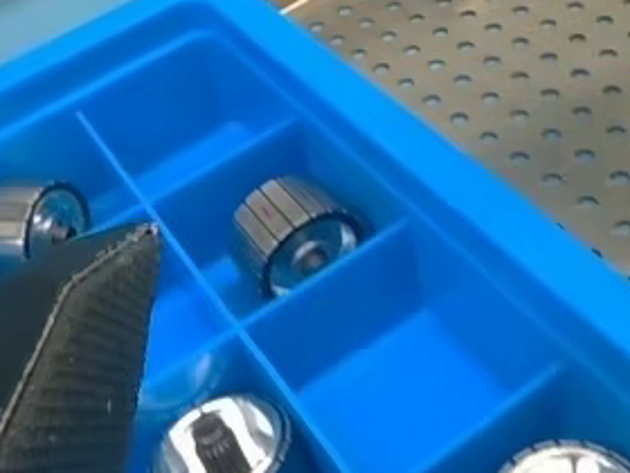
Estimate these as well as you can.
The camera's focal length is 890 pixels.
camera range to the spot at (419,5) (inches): 14.2
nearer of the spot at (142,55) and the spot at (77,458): spot at (77,458)
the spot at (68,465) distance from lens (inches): 3.0
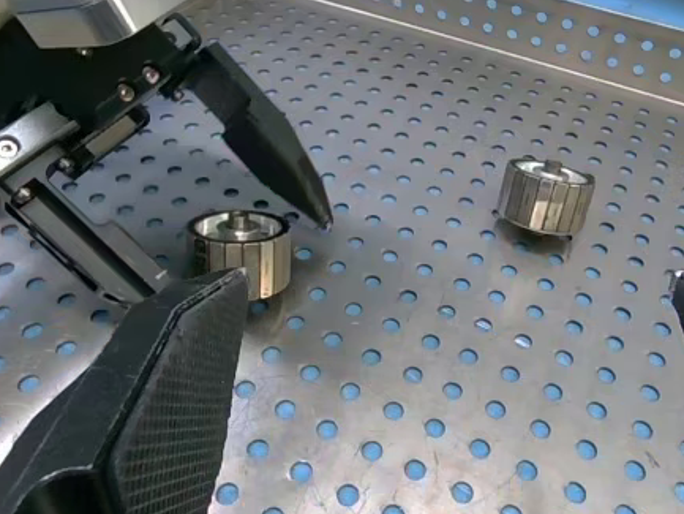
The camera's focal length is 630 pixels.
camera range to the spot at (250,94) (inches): 8.4
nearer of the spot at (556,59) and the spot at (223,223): spot at (223,223)
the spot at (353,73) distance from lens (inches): 13.2
